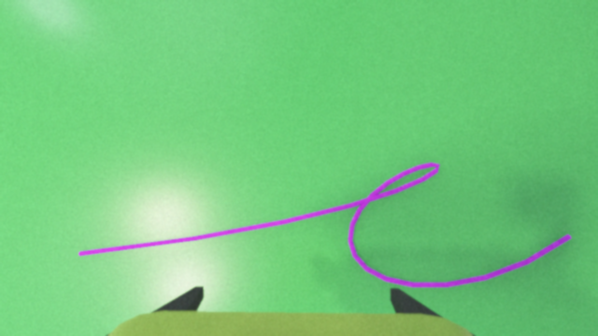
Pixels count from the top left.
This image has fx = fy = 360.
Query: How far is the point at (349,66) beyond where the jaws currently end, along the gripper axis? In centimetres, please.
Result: around 13.1 cm
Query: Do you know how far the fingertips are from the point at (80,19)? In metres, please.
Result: around 0.276 m
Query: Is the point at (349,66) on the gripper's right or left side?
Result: right
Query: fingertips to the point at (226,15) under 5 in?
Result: no
